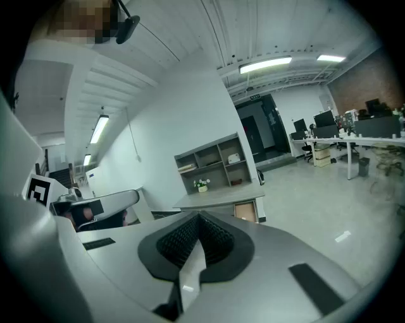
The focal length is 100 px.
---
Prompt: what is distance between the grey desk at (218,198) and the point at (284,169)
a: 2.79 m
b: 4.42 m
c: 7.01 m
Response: a

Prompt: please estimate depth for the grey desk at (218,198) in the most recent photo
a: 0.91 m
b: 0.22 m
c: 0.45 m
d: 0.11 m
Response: a

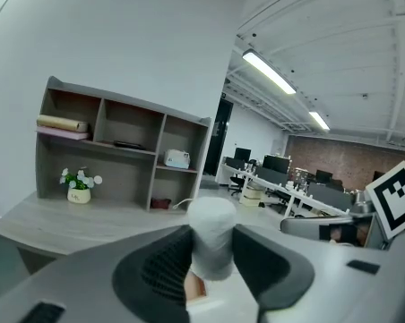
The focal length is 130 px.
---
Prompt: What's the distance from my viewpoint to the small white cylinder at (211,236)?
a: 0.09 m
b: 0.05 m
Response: a

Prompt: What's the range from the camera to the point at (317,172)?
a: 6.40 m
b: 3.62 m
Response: b

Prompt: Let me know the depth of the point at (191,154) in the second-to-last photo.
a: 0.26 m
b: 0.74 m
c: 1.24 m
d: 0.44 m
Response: c

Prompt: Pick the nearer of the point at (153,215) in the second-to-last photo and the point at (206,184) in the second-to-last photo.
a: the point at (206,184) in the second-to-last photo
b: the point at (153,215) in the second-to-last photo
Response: a

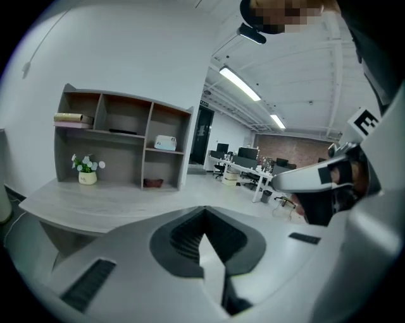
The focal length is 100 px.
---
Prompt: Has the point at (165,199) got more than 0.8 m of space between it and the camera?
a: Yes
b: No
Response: b

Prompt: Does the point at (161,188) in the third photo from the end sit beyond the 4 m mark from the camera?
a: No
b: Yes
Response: a

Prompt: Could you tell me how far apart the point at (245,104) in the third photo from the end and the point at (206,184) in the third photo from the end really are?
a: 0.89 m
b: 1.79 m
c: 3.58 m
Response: c

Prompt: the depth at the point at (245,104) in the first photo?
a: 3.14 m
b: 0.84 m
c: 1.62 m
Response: a

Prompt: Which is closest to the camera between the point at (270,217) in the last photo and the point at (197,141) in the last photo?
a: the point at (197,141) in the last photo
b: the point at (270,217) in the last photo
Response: b

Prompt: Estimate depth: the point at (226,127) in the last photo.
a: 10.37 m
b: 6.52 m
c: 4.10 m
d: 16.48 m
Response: c

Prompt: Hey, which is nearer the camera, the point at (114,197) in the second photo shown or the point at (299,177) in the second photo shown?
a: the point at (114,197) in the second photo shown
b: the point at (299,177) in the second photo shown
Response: a

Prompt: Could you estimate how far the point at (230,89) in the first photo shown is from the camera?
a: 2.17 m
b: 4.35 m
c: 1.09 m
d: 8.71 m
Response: a

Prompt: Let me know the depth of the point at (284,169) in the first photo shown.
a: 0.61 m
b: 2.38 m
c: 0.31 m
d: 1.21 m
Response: b

